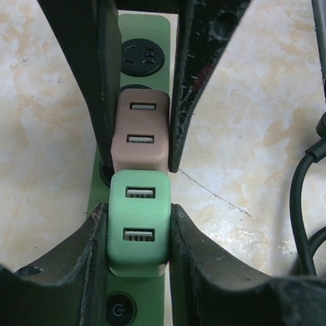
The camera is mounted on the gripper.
Measured from the fingertips, the brown plug at [141, 129] is 1.6 inches away.
